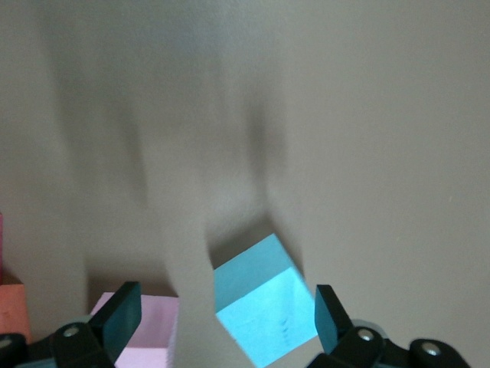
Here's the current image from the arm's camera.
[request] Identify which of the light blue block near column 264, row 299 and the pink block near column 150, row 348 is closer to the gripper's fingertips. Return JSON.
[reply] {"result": "light blue block"}
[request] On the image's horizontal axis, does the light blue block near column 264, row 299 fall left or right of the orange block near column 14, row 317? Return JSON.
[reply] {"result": "right"}
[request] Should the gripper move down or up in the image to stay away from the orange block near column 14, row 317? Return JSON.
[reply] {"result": "up"}
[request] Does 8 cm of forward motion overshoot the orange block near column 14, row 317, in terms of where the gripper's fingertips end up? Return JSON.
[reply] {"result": true}
